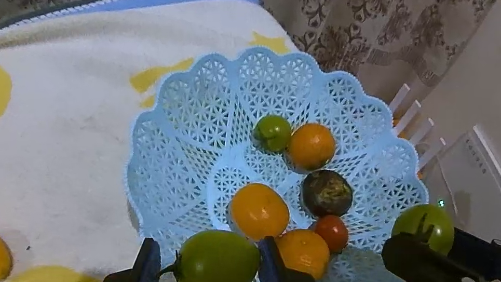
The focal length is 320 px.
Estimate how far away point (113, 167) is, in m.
0.24
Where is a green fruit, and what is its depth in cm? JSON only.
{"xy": [426, 221], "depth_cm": 12.2}
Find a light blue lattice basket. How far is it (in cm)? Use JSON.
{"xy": [192, 148], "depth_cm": 24.3}
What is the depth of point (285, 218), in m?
0.21
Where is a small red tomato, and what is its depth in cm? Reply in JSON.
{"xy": [328, 228], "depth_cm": 20.9}
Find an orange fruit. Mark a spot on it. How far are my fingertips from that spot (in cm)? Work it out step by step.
Where the fingertips would meet: at (208, 248), depth: about 13.1 cm
Orange fruit: at (259, 212), depth: about 20.5 cm
Forward = object depth - fingertip depth = 20.5 - 13.1 = 7.4 cm
Right of the fingertips: about 3.3 cm
Down from the fingertips: about -0.4 cm
Total distance = sqrt(forward^2 + right^2 + down^2) = sqrt(7.4^2 + 3.3^2 + (-0.4)^2) = 8.1 cm
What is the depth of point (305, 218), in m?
0.23
